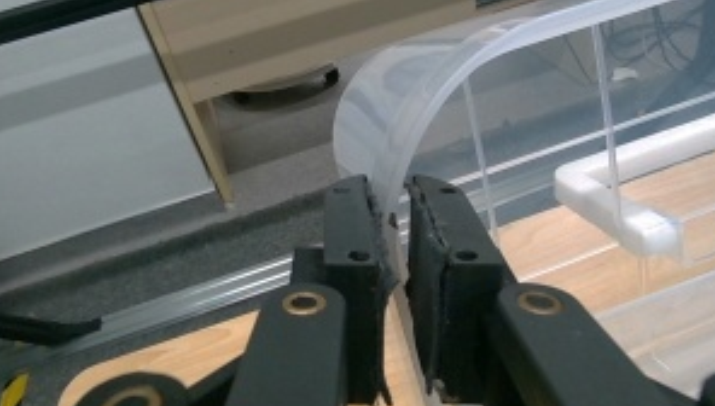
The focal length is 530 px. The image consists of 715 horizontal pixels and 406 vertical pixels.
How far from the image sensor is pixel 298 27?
4.145 ft

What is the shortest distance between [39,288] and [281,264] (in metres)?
0.661

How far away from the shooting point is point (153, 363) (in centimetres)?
38.5

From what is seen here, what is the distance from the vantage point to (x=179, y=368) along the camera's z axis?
37.9 cm

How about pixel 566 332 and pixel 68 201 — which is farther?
pixel 68 201

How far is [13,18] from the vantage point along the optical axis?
2.483 ft

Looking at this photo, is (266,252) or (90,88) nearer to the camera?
(90,88)

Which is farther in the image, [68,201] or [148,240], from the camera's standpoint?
[148,240]

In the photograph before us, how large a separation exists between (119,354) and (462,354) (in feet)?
4.047

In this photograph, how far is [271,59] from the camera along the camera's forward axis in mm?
1286

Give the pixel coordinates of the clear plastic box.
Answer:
(597,131)

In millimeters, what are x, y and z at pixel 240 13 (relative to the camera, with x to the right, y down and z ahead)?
(-273, -441, 1198)

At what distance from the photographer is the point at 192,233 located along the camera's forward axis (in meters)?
1.426

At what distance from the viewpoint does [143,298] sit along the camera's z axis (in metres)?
1.283

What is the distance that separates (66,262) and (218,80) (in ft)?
2.136

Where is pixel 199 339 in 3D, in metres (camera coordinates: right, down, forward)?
(-0.120, 0.104, 0.396)

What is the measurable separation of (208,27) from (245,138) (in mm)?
573

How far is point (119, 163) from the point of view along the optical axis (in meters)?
1.280
